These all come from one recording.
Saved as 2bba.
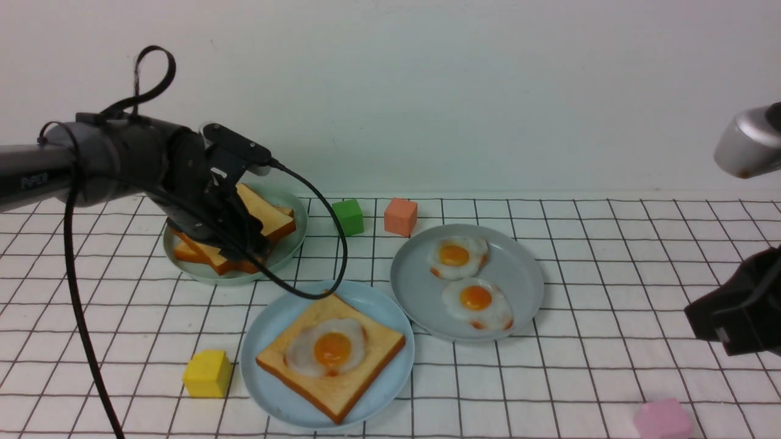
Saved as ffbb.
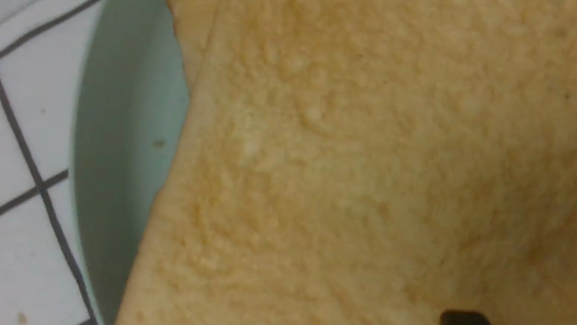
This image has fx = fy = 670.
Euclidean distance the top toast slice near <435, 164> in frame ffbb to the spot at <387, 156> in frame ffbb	1 centimetre.
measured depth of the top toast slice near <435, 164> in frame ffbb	13 centimetres.
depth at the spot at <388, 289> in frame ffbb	13 centimetres.
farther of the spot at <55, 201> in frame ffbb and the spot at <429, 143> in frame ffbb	The spot at <55, 201> in frame ffbb.
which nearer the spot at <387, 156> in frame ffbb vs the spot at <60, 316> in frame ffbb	The spot at <387, 156> in frame ffbb.
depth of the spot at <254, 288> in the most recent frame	14 centimetres.
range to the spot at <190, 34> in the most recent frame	18 centimetres.
